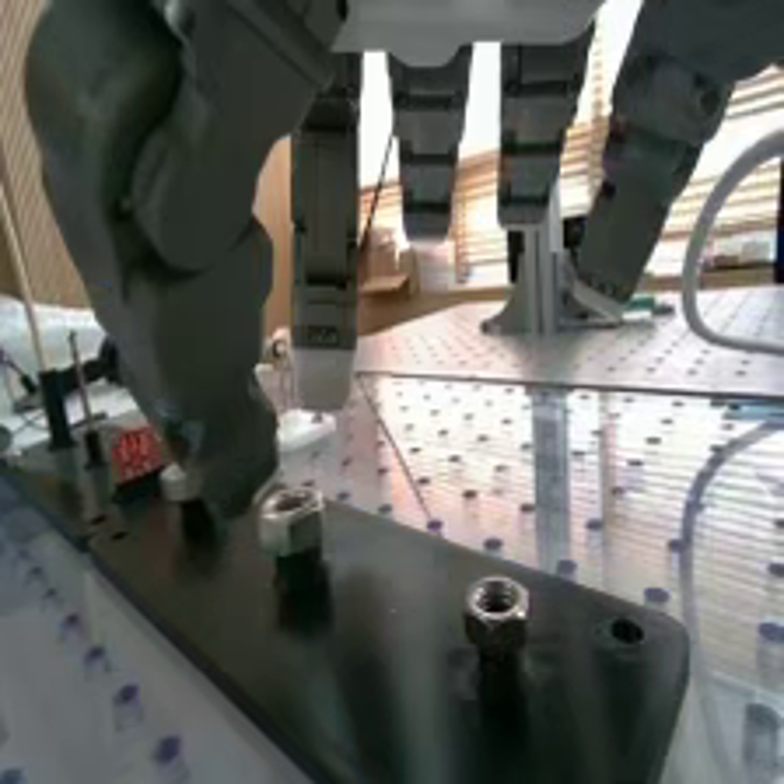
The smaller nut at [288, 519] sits 0.134 m from the camera.
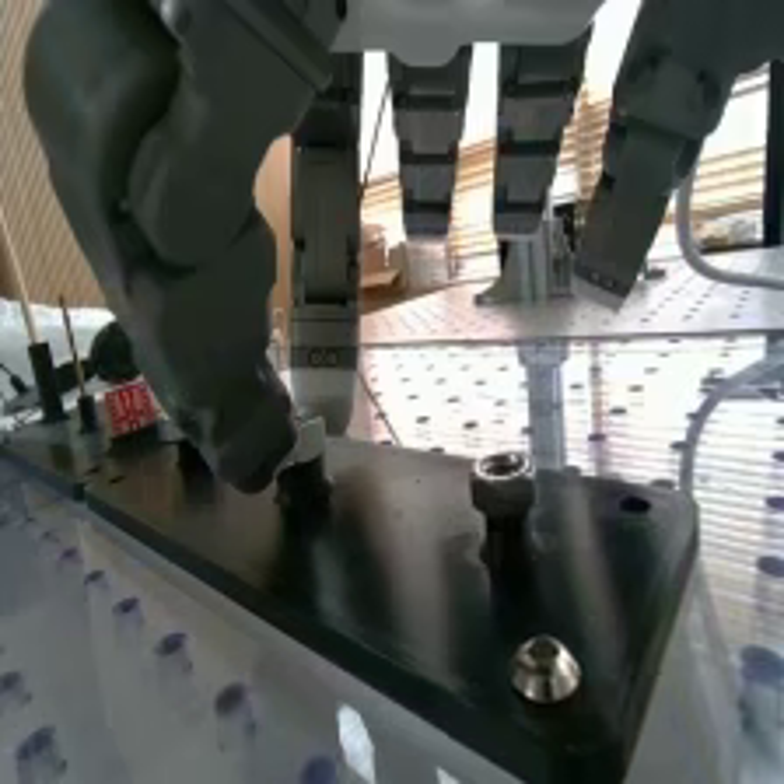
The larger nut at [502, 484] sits 0.092 m from the camera.
